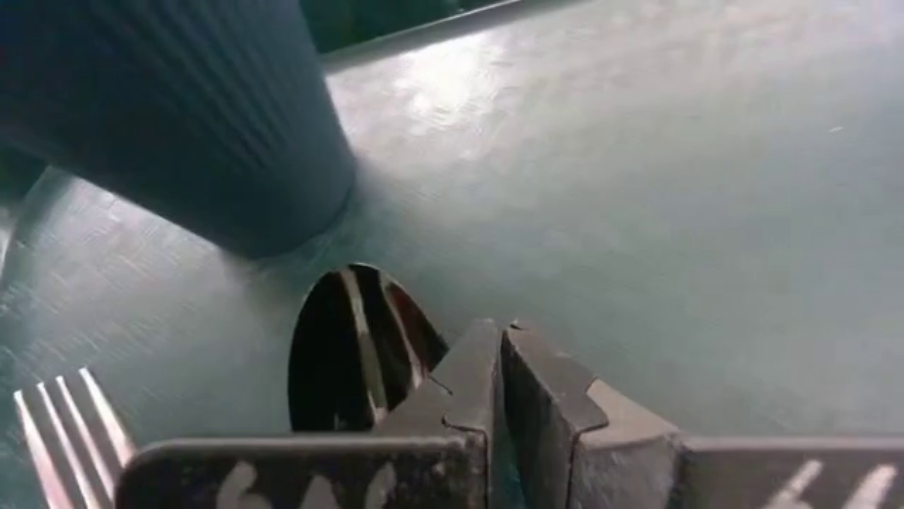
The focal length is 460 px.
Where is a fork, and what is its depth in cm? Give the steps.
Pixel: (76, 439)
Opposite edges: (33, 458), (122, 428)
Span in the image = √((122 - 33)² + (458 - 428)²) = 94 px
True span ≈ 2.6 cm
Depth = focal length × true span / span in the image = 460 × 2.6 / 94 = 12.7 cm
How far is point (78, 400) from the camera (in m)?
0.134
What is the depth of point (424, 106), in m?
0.162
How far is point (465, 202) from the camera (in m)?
0.145
